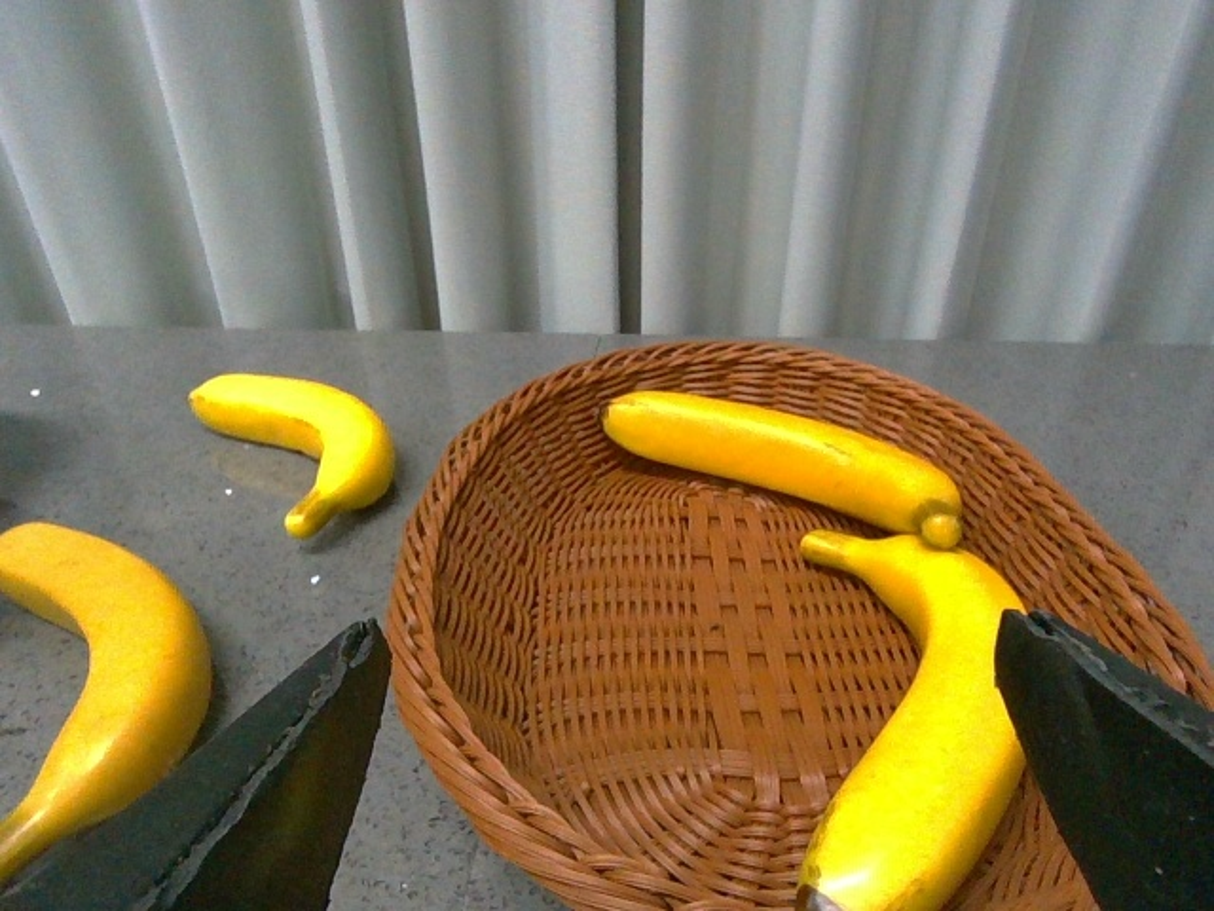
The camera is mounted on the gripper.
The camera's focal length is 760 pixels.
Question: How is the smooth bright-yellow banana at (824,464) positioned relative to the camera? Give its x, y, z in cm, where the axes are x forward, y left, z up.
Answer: (36.4, -10.4, 0.0)

